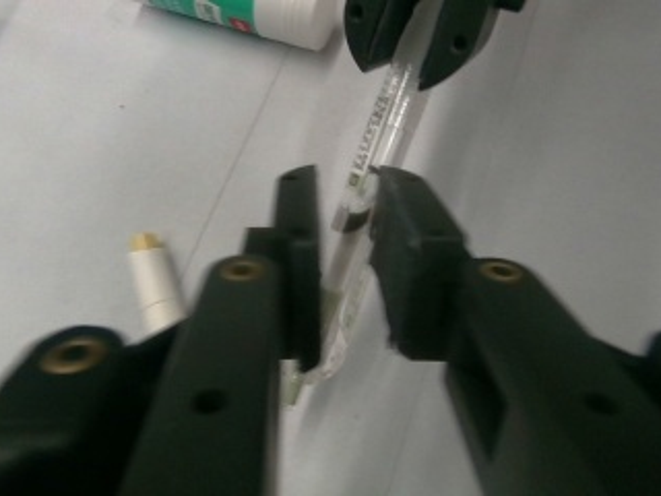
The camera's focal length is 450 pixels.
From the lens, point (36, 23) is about 209 millimetres away.
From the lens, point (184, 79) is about 189 millimetres away.
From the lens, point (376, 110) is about 102 millimetres away.
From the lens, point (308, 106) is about 178 millimetres away.
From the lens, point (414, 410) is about 140 millimetres away.
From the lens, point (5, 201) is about 180 millimetres away.
